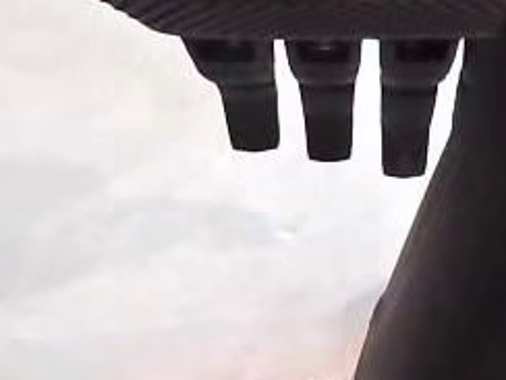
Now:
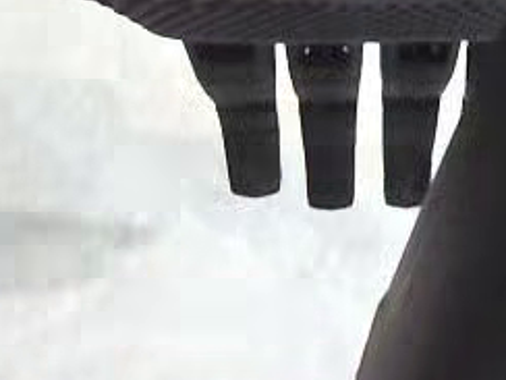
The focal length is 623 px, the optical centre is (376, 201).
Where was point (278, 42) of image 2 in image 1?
on the gripper
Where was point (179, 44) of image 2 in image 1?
on the gripper
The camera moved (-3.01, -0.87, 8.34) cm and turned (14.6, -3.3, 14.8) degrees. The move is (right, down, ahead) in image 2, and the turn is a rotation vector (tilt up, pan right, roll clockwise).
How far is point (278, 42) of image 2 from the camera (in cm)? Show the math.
Match in image 1: it moves with the camera, so can't triangulate
Estimated depth ≈ 6.3 cm
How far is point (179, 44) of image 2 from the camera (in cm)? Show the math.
Match in image 1: it moves with the camera, so can't triangulate
Estimated depth ≈ 4.8 cm
